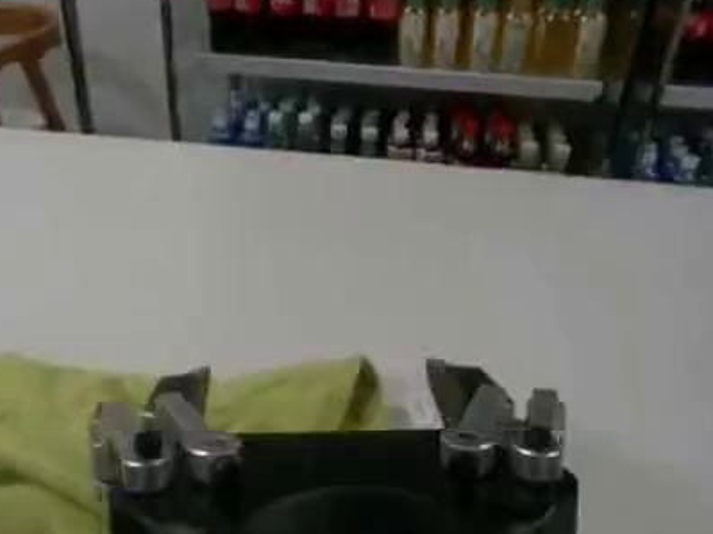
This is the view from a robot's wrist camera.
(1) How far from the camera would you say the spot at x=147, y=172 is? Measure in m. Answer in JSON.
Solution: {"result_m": 0.589}
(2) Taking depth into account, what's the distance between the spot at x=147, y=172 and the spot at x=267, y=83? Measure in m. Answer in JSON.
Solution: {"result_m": 1.049}
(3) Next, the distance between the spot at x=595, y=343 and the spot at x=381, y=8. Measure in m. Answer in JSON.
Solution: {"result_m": 1.039}
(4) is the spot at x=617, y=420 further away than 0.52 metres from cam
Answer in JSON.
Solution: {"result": false}
